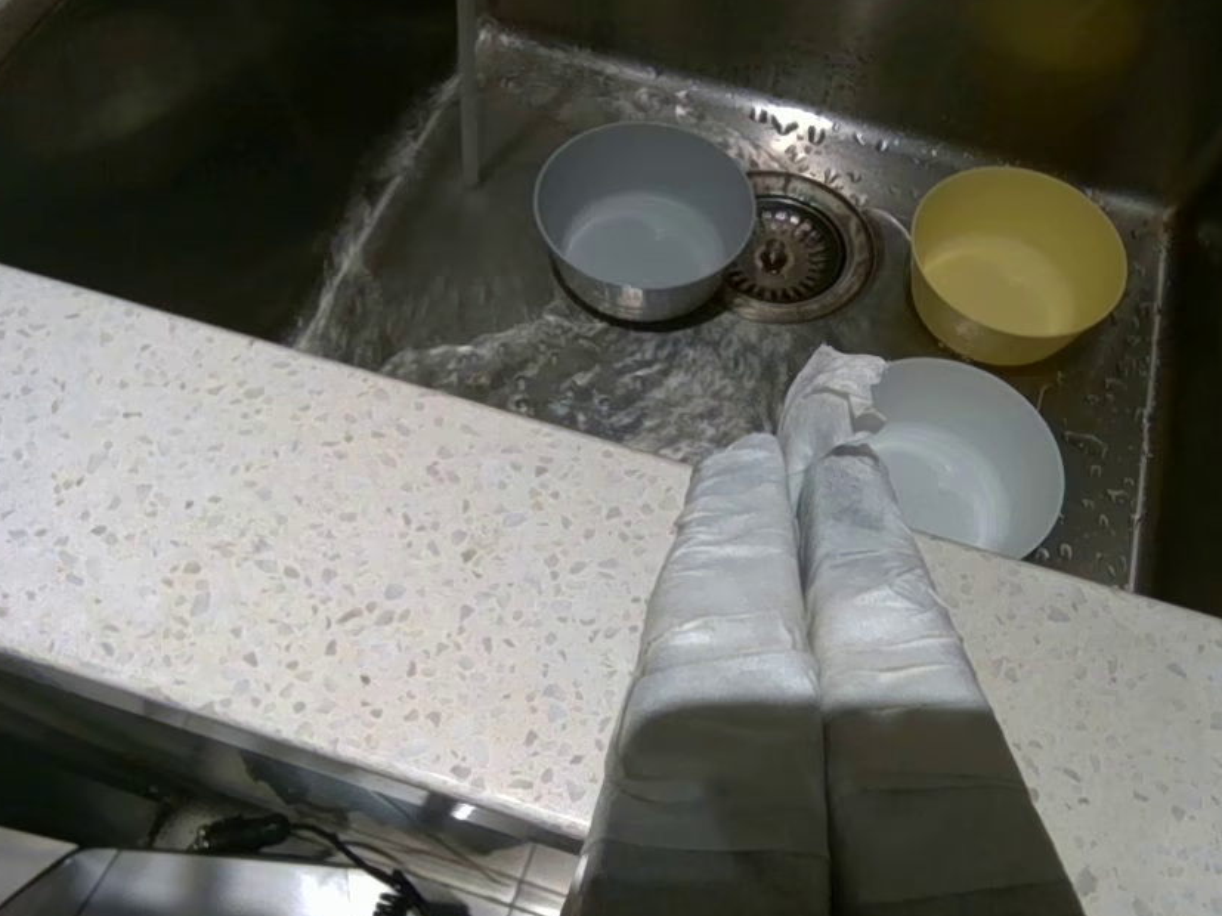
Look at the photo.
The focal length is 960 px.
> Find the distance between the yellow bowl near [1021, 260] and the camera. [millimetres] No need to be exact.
It's 550 millimeters away.
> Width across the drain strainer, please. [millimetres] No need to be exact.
Around 72 millimeters across.
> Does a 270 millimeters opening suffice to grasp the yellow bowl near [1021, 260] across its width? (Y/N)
Y
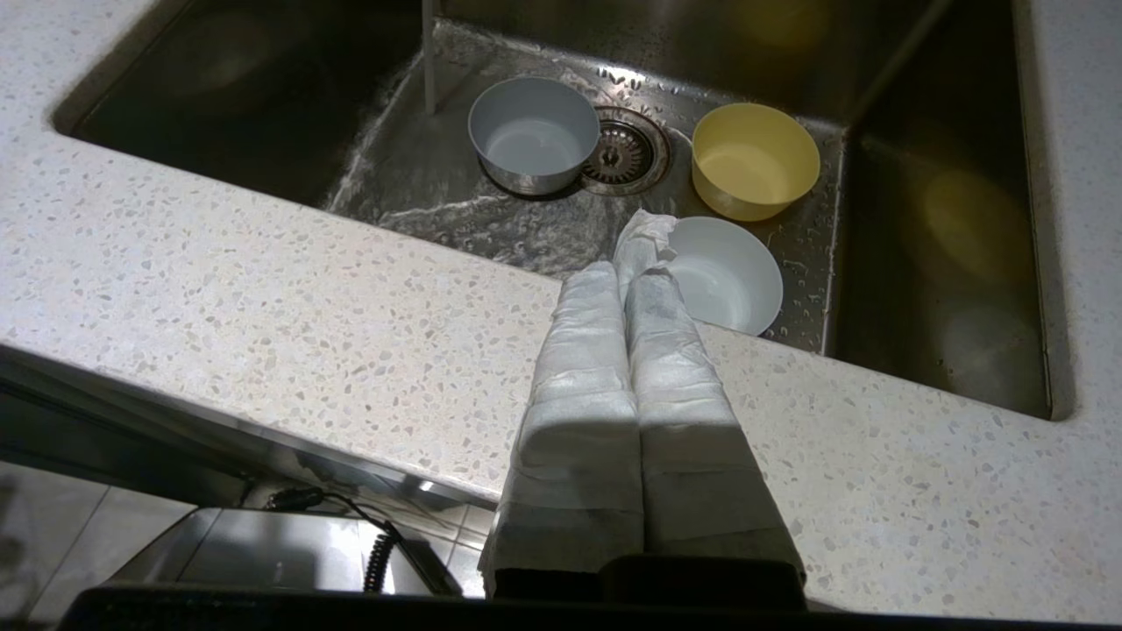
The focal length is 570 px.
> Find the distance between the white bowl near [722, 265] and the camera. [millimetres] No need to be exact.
It's 496 millimeters away.
